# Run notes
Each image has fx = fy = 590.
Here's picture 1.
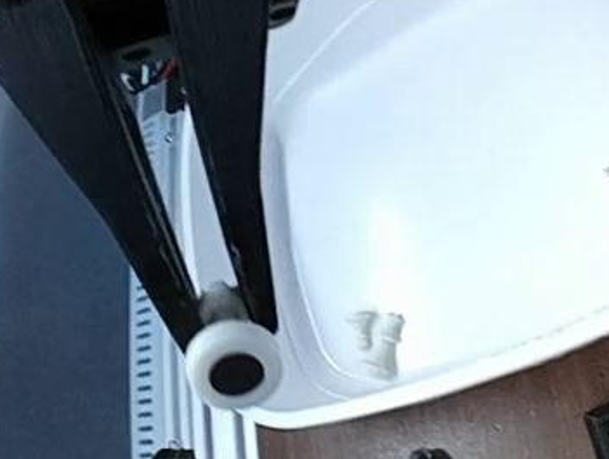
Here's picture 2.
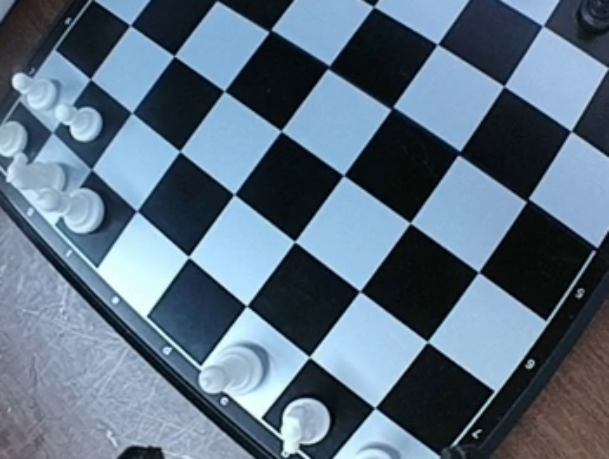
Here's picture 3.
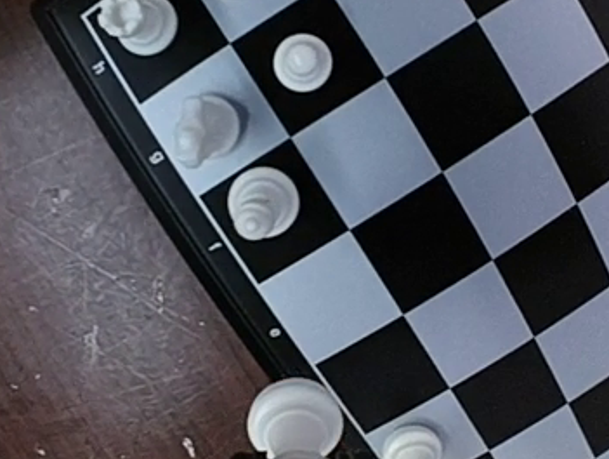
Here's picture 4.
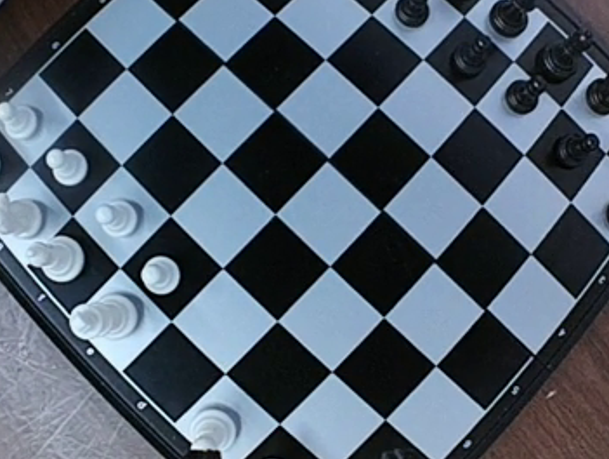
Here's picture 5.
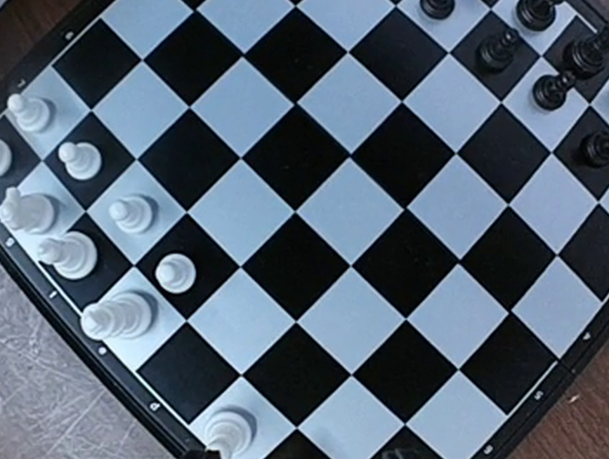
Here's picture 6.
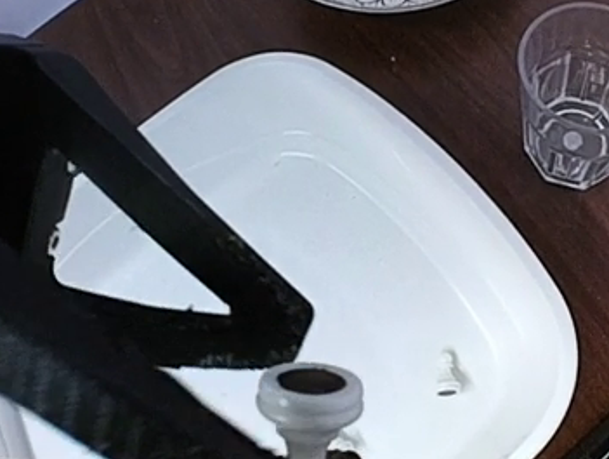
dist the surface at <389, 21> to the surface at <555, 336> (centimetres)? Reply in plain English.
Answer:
Around 27.6 centimeters.
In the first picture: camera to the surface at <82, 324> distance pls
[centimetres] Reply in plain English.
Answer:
52.8 centimeters or so.
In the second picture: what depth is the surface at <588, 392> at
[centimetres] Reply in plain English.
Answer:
That's 21.1 centimeters.
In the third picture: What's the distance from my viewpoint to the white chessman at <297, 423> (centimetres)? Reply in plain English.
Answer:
About 11.1 centimeters from the camera.
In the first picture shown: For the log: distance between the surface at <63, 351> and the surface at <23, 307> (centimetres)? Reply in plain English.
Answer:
About 10.7 centimeters, straight-line.
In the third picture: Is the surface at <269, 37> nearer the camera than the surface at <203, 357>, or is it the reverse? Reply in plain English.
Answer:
Should be the surface at <269, 37>.
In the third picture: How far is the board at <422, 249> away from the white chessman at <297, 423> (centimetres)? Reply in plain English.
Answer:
roughly 7.7 centimeters
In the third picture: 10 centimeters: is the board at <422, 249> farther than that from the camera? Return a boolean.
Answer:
true
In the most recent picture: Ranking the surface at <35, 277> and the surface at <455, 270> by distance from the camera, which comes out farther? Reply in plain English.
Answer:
It's the surface at <455, 270>.
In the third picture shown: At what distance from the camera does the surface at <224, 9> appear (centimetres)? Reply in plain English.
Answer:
15.6 centimeters.
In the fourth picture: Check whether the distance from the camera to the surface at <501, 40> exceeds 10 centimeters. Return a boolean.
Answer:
true
